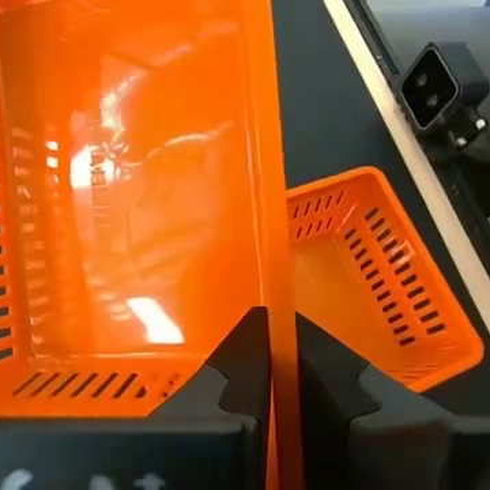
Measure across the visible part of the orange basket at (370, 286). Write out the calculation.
True size ≈ 11.1 cm
Opposite edges: (307, 186), (425, 388)
Size in pixels = √((425 - 307)² + (388 - 186)²) = 234 px
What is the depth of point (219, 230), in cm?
15.5
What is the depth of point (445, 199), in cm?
30.9
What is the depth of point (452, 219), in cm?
30.4
